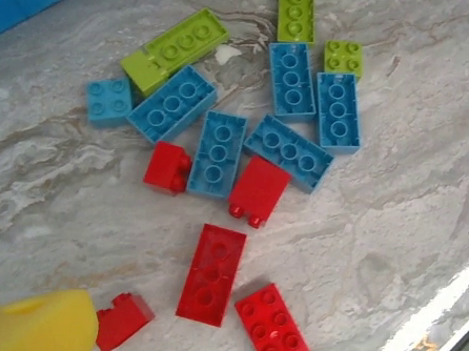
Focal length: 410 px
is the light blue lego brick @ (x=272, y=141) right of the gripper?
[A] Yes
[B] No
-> [B]
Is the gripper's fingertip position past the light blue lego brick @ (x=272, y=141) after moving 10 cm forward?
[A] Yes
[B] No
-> [B]
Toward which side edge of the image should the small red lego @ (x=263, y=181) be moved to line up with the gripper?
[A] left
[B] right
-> [B]
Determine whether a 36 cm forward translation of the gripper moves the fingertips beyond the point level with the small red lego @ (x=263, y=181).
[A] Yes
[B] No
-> [A]
